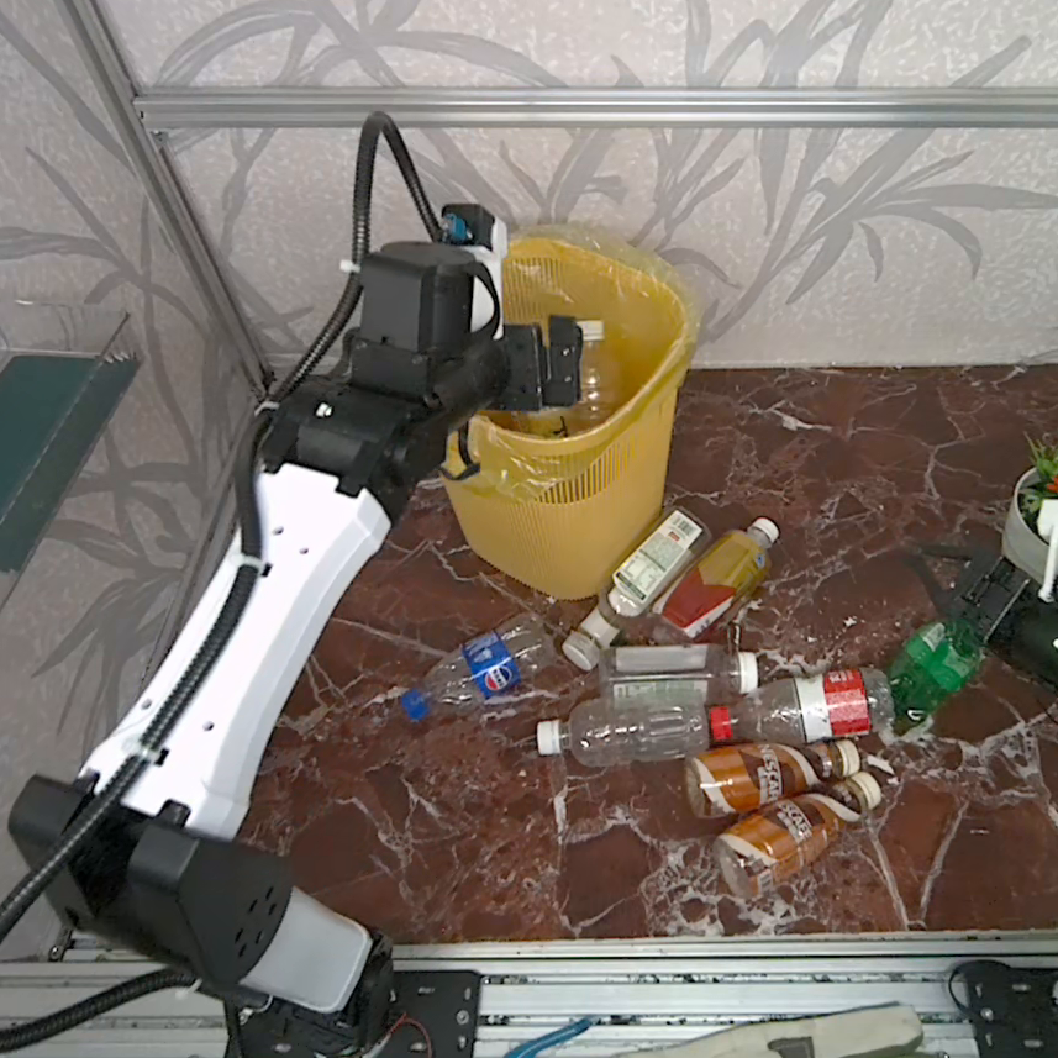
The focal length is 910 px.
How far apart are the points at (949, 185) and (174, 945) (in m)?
1.01
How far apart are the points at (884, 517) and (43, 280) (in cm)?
91.3
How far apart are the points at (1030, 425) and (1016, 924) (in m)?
0.61
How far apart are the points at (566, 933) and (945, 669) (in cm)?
44.5
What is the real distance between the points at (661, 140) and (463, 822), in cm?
74.1
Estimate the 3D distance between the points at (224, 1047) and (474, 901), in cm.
21.7
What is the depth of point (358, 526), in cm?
48.8
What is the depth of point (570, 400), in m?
0.68
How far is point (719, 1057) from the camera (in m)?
0.72
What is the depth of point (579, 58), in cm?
94.3
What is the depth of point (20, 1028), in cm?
42.2
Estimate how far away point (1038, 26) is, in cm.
92.0
